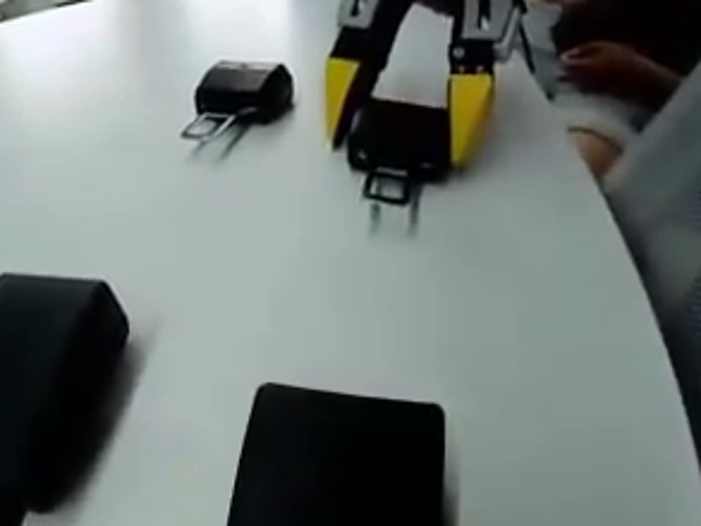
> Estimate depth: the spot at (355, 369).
Approximately 16 cm.
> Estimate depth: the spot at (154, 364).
Approximately 16 cm.
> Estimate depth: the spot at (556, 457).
Approximately 14 cm.
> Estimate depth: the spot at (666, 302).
Approximately 22 cm.
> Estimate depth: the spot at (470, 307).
Approximately 19 cm.
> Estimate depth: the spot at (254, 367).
Approximately 16 cm.
